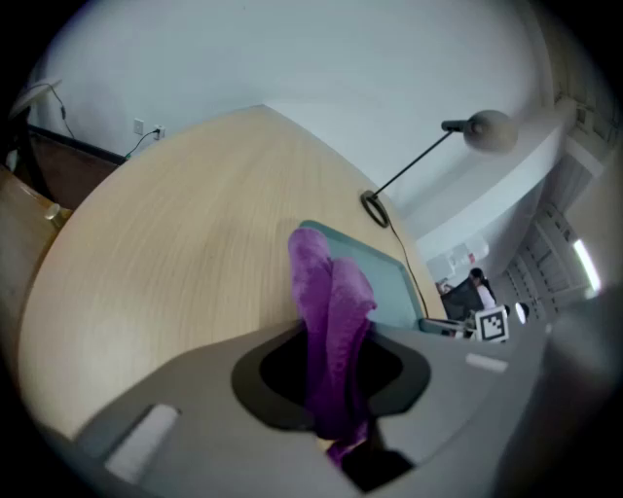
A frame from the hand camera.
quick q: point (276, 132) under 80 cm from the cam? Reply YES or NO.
YES.

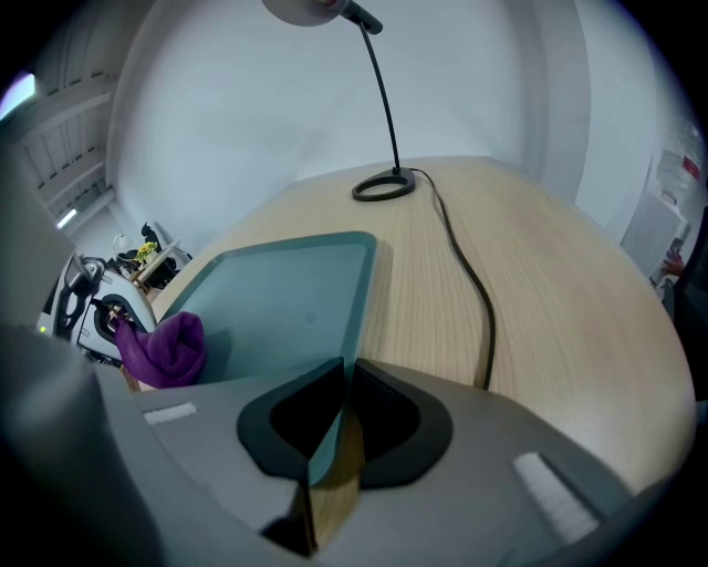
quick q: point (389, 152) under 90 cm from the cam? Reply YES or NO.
YES.

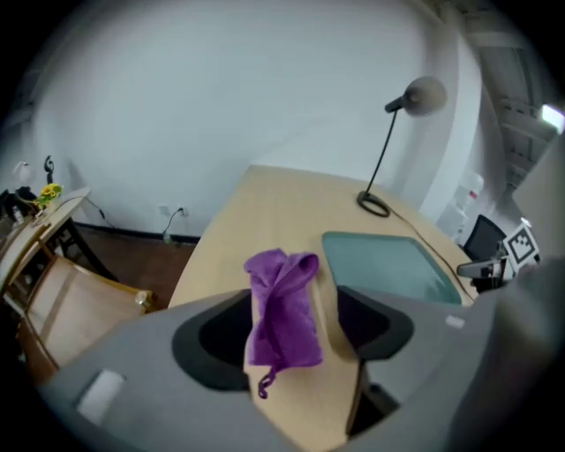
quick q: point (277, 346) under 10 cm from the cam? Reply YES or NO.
NO.

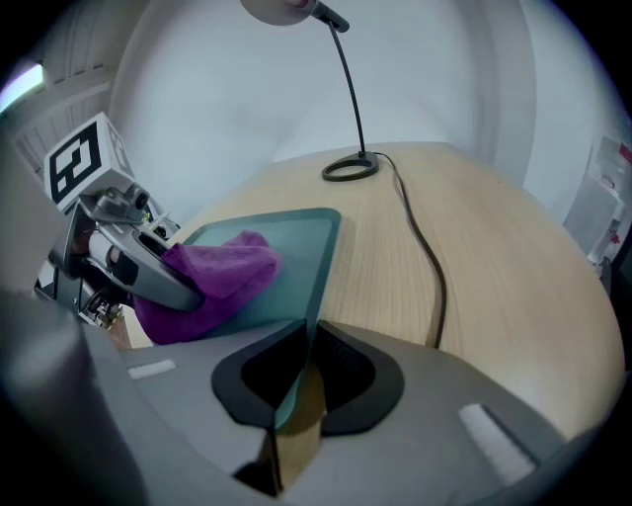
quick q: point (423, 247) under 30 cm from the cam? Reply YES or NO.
YES.

